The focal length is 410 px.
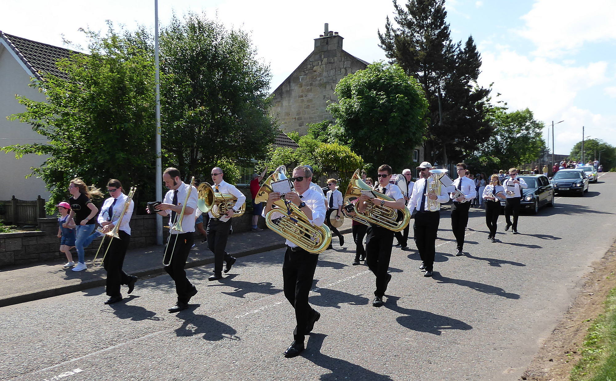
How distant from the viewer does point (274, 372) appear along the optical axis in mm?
3971

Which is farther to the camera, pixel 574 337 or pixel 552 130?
pixel 552 130

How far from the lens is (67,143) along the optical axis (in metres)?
10.5

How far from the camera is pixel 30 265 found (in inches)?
348

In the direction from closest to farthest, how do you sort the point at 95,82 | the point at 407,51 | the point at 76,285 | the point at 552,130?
the point at 76,285 < the point at 95,82 < the point at 407,51 < the point at 552,130

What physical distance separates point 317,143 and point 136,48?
824cm

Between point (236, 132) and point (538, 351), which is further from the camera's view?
point (236, 132)

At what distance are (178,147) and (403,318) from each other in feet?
33.5

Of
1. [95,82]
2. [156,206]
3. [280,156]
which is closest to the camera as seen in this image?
[156,206]

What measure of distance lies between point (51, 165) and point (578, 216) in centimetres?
1827

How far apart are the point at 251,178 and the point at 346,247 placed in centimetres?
591

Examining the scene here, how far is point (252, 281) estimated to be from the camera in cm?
758

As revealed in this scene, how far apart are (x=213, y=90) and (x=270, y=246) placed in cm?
581

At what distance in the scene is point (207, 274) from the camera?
8.33 metres

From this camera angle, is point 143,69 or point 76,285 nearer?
point 76,285

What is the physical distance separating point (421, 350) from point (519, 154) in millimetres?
43903

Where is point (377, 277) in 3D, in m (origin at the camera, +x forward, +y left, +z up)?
(5.97, -1.00, -1.25)

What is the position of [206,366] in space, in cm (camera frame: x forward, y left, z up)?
(413, 101, -175)

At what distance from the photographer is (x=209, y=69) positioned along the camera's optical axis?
13875 mm

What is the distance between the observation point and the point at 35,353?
452 centimetres

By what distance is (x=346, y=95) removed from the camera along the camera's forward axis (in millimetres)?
22828

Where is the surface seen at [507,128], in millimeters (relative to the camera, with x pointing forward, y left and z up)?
(43875, -21098, 6517)

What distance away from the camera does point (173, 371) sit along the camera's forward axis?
4.02m
